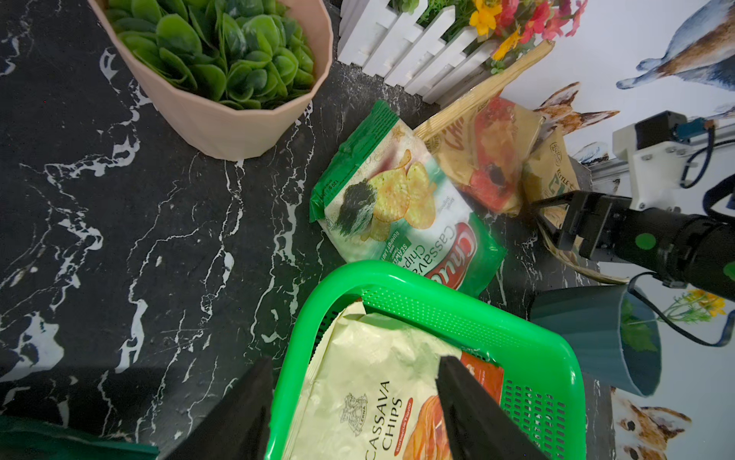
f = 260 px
| gripper line to the cream-and-orange crinkly bag @ (x=369, y=382), vertical (wrist cam) | Down 6.2 inches. |
| the cream-and-orange crinkly bag @ (x=369, y=382) offset left or right of the jaws | Right 0.4 inches. |
| the cream-and-orange crinkly bag @ (x=369, y=382) ahead of fingertips along the gripper's axis | 3.9 inches. |
